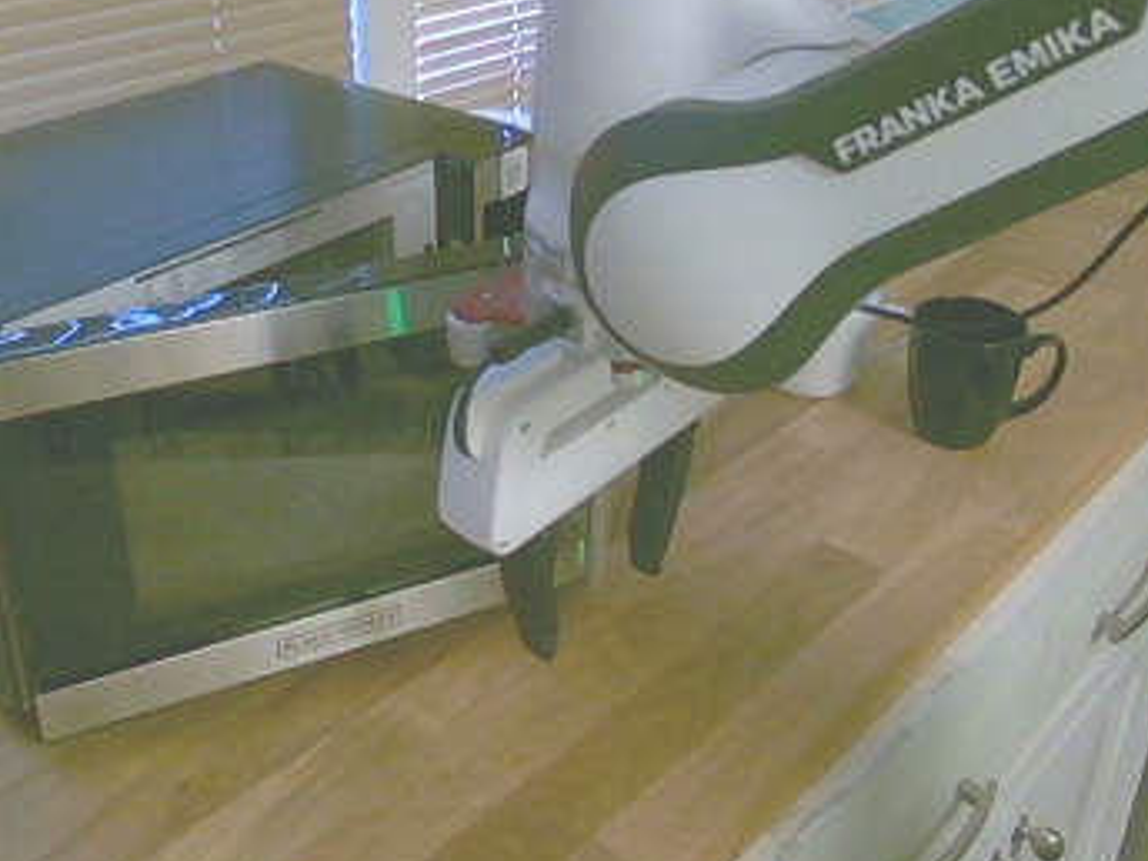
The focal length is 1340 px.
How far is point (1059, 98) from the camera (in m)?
0.355
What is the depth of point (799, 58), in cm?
48.9
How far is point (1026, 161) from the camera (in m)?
0.365
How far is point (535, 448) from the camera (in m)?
0.557
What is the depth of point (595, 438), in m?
0.592
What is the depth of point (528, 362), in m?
0.560
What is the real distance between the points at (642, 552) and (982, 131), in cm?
39.3
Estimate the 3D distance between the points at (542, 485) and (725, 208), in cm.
20.3
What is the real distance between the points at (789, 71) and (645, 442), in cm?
21.8
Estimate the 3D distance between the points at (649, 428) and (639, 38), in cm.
20.3
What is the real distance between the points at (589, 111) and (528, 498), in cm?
16.6
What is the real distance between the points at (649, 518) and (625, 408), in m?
0.116
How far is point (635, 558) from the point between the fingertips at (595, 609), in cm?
4.1
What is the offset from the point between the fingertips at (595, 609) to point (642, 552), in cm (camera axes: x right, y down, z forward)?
2.7, -2.5, 2.1
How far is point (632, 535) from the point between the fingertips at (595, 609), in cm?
4.5
